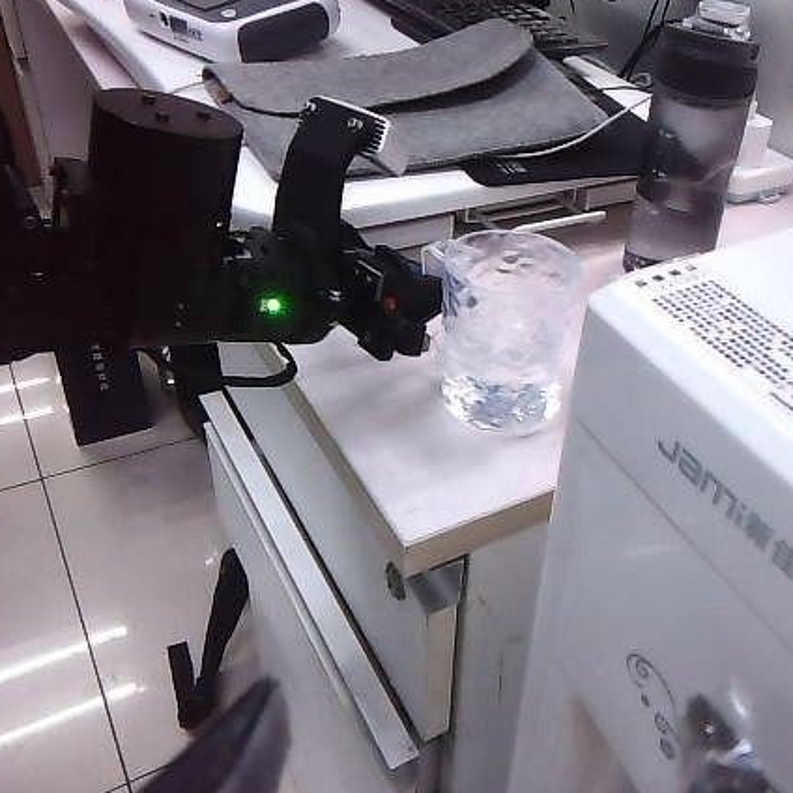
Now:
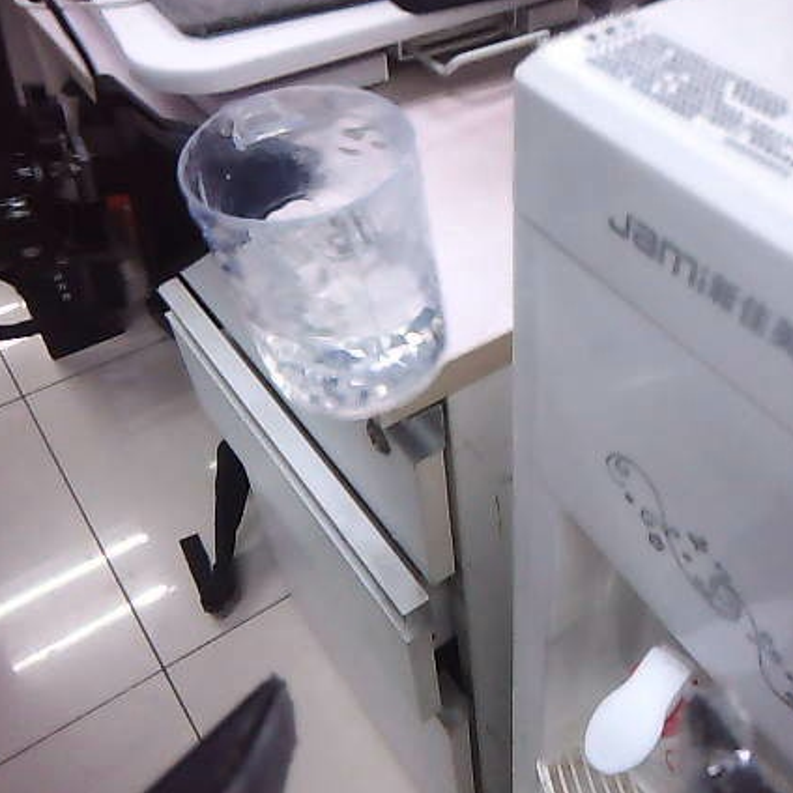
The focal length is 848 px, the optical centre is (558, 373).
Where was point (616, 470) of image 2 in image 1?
[635, 670]
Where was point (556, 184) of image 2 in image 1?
[612, 400]
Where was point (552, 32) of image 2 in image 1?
[608, 216]
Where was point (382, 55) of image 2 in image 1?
[450, 217]
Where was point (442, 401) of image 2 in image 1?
[465, 556]
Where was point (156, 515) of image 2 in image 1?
[146, 612]
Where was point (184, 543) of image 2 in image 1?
[171, 649]
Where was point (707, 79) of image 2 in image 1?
[757, 332]
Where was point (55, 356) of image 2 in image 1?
[81, 442]
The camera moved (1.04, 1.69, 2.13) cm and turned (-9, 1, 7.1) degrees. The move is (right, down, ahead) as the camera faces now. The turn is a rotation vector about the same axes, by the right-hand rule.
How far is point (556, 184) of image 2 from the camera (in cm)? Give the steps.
In image 1: (612, 400)
Lens distortion: small
With the camera's turn undone = (612, 400) rotated by (9, -1, -7.1) degrees = (592, 261)
Parallax in y = 261 - 184 = 77 px
Pixels from centre = 261 - 373 = -112 px
Depth = (focal length * move down - pixels from centre * move ahead) / parallax = (848 * 1.69 - (-112) * 2.13) / 77 = (1433.12 - (-238.56)) / 77 = 1671.68 / 77 = 21.7 cm
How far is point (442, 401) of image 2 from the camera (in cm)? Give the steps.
In image 1: (465, 556)
Lens distortion: small
With the camera's turn undone = (465, 556) rotated by (9, -1, -7.1) degrees = (467, 431)
Parallax in y = 431 - 401 = 30 px
Pixels from centre = 431 - 373 = 58 px
Depth = (focal length * move down - pixels from centre * move ahead) / parallax = (848 * 1.69 - 58 * 2.13) / 30 = (1433.12 - 123.54) / 30 = 1309.58 / 30 = 43.7 cm
